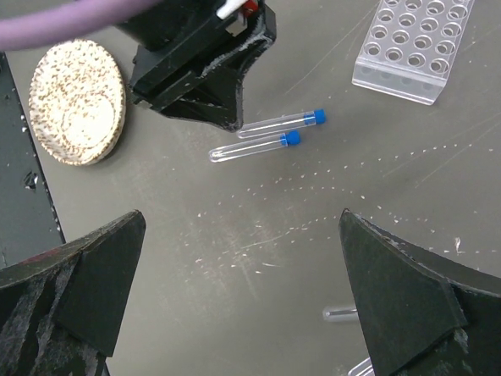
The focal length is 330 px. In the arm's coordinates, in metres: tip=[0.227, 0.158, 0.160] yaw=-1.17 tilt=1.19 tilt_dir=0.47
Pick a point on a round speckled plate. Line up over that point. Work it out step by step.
Round speckled plate: at (77, 94)
Where the gripper would land: (271, 251)
Error right in the image ≈ -0.217 m
Error up in the image ≈ 0.175 m
Image right, in the arm's axes = (cos(yaw), sin(yaw)) = (cos(-1.17), sin(-1.17)) = (0.390, -0.921)
Image up, in the arm's axes = (-sin(yaw), cos(yaw)) = (0.921, 0.390)
Move = error right × image right + error up × image up = -0.217 × (0.390, -0.921) + 0.175 × (0.921, 0.390) = (0.077, 0.268) m
Target = tip + move = (0.227, 0.158) + (0.077, 0.268) = (0.304, 0.426) m
Length of the move = √(0.077² + 0.268²) = 0.279 m
Already lined up (within 0.02 m)? 0.279 ≥ 0.02, so no
